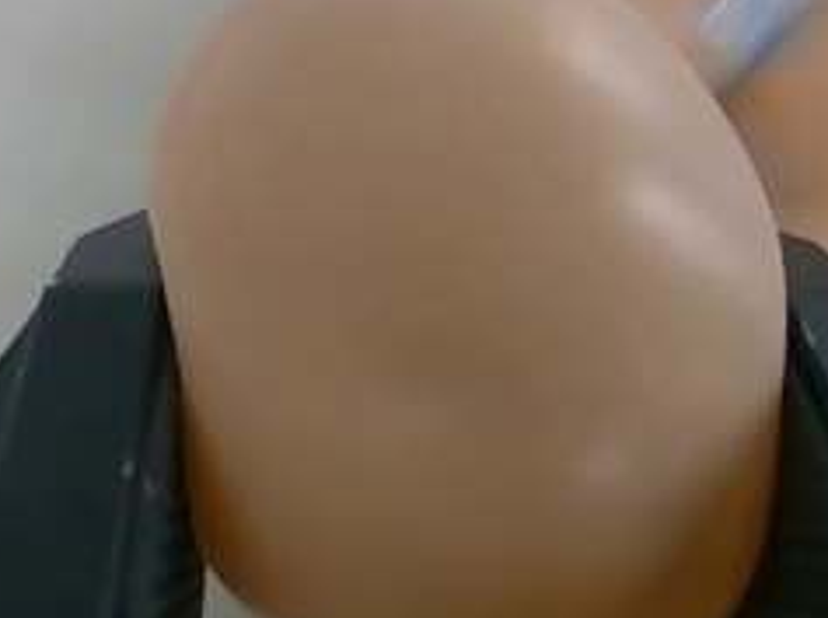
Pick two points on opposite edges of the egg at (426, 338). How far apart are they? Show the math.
Real size ≈ 3.3 cm
Edge pixels: (183, 373), (782, 288)
Size in the image = √((782 - 183)² + (373 - 288)²) = 605 px
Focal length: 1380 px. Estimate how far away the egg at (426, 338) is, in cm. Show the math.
Distance = focal length × real size / size in the image = 1380 × 3.3 / 605 = 7.5 cm
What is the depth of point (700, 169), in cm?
7.6
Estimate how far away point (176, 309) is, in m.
0.077
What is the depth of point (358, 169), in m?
0.073
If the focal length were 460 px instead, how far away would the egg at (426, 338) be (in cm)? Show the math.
Distance = focal length × real size / size in the image = 460 × 3.3 / 605 = 2.5 cm
